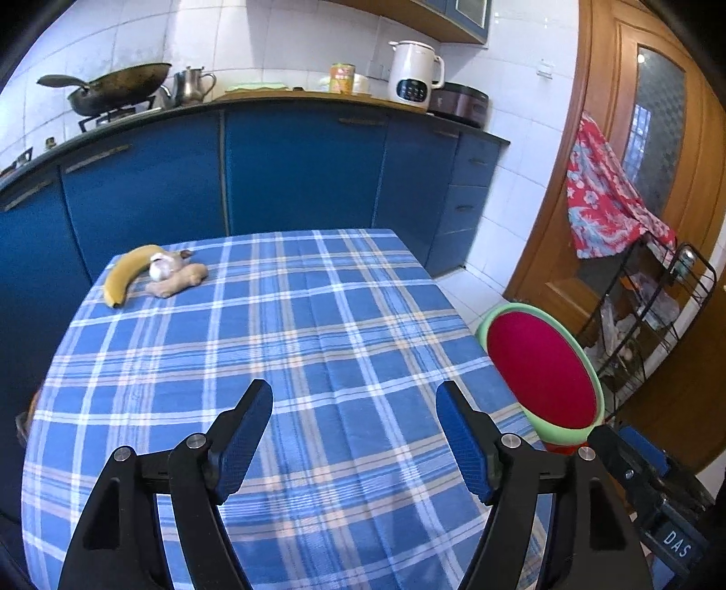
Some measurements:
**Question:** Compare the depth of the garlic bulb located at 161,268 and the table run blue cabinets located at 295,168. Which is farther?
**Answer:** the table run blue cabinets

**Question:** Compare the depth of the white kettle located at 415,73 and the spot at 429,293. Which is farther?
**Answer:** the white kettle located at 415,73

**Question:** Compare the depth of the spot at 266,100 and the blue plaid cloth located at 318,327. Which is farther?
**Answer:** the spot at 266,100

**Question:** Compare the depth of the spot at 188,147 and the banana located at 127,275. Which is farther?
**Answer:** the spot at 188,147

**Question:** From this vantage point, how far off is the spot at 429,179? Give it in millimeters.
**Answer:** approx. 931 millimeters

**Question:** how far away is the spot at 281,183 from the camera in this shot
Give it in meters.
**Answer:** approx. 0.624 meters

